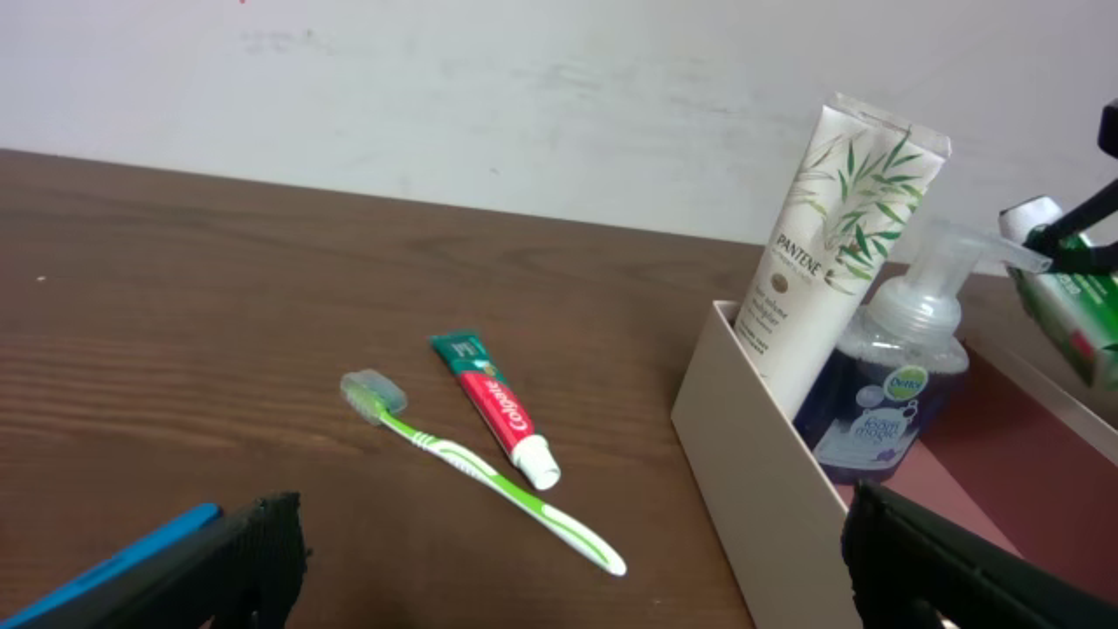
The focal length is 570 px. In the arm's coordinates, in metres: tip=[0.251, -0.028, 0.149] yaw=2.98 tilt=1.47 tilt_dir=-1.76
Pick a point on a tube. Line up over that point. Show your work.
Tube: at (839, 245)
Where the gripper would land: below the picture
Offset right in the picture ≈ 0.125 m
Offset up in the picture ≈ 0.165 m
Picture right, in the arm's axes = (cos(yaw), sin(yaw)) = (cos(2.98), sin(2.98)) = (-0.987, 0.161)
Picture up, in the arm's axes = (-sin(yaw), cos(yaw)) = (-0.161, -0.987)
Move = offset right × picture right + offset up × picture up = 0.125 × (-0.987, 0.161) + 0.165 × (-0.161, -0.987) = (-0.150, -0.143) m
Goal = tip + move = (0.251, -0.028) + (-0.150, -0.143) = (0.101, -0.171) m
Length of the move = √((-0.150)² + (-0.143)²) = 0.207 m
Lined up before the move (within 0.02 m)? 0.207 ≥ 0.02, so no
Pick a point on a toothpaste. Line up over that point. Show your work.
Toothpaste: at (496, 407)
Where the gripper would land: below the picture
Offset right in the picture ≈ -0.008 m
Offset up in the picture ≈ 0.186 m
Picture right, in the arm's axes = (cos(yaw), sin(yaw)) = (cos(2.98), sin(2.98)) = (-0.987, 0.161)
Picture up, in the arm's axes = (-sin(yaw), cos(yaw)) = (-0.161, -0.987)
Move = offset right × picture right + offset up × picture up = -0.008 × (-0.987, 0.161) + 0.186 × (-0.161, -0.987) = (-0.022, -0.185) m
Goal = tip + move = (0.251, -0.028) + (-0.022, -0.185) = (0.229, -0.213) m
Length of the move = √((-0.022)² + (-0.185)²) = 0.186 m
Lined up before the move (within 0.02 m)? 0.186 ≥ 0.02, so no
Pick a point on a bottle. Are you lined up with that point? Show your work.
Bottle: at (900, 378)
Where the gripper would land: below the picture
Offset right in the picture ≈ 0.200 m
Offset up in the picture ≈ 0.176 m
Picture right, in the arm's axes = (cos(yaw), sin(yaw)) = (cos(2.98), sin(2.98)) = (-0.987, 0.161)
Picture up, in the arm's axes = (-sin(yaw), cos(yaw)) = (-0.161, -0.987)
Move = offset right × picture right + offset up × picture up = 0.200 × (-0.987, 0.161) + 0.176 × (-0.161, -0.987) = (-0.226, -0.142) m
Goal = tip + move = (0.251, -0.028) + (-0.226, -0.142) = (0.025, -0.170) m
Length of the move = √((-0.226)² + (-0.142)²) = 0.267 m
Lined up (within 0.02 m)? 0.267 ≥ 0.02, so no
